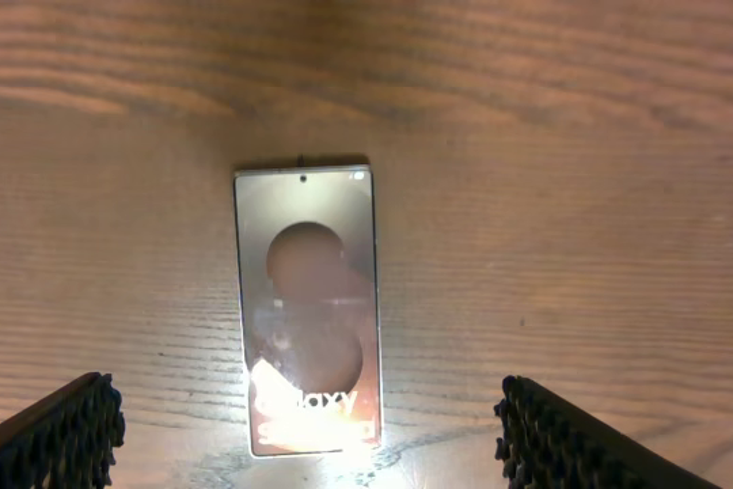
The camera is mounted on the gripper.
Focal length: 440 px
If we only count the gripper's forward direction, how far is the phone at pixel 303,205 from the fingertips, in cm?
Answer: 15.6cm
